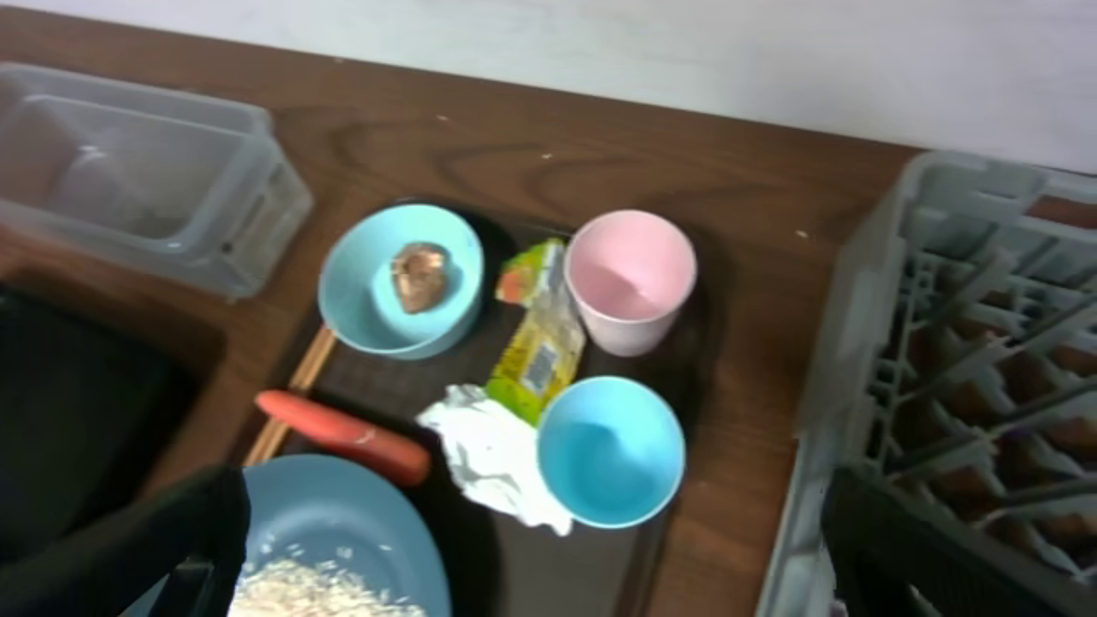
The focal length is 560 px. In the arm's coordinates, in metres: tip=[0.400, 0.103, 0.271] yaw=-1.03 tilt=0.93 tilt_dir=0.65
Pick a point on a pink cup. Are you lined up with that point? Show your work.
Pink cup: at (629, 263)
Going straight down, the gripper lands at: (611, 576)
Gap right in the picture ≈ 0.025 m
Gap up in the picture ≈ 0.185 m
Picture right, in the arm's axes = (cos(yaw), sin(yaw)) = (cos(-1.03), sin(-1.03)) = (0.515, -0.857)
Picture up, in the arm's axes = (-sin(yaw), cos(yaw)) = (0.857, 0.515)
Move = gap right · picture right + gap up · picture up = 0.025 · (0.515, -0.857) + 0.185 · (0.857, 0.515) = (0.171, 0.074) m
Goal = tip + move = (0.400, 0.103) + (0.171, 0.074) = (0.571, 0.177) m
Distance to move = √(0.171² + 0.074²) = 0.186 m
Lined up (within 0.02 m)? 0.186 ≥ 0.02, so no
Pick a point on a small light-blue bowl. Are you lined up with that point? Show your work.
Small light-blue bowl: at (367, 319)
Going straight down, the gripper lands at: (611, 576)
Gap right in the picture ≈ -0.169 m
Gap up in the picture ≈ 0.171 m
Picture right, in the arm's axes = (cos(yaw), sin(yaw)) = (cos(-1.03), sin(-1.03)) = (0.515, -0.857)
Picture up, in the arm's axes = (-sin(yaw), cos(yaw)) = (0.857, 0.515)
Move = gap right · picture right + gap up · picture up = -0.169 · (0.515, -0.857) + 0.171 · (0.857, 0.515) = (0.060, 0.233) m
Goal = tip + move = (0.400, 0.103) + (0.060, 0.233) = (0.460, 0.336) m
Distance to move = √(0.060² + 0.233²) = 0.241 m
Lined up (within 0.02 m)? 0.241 ≥ 0.02, so no
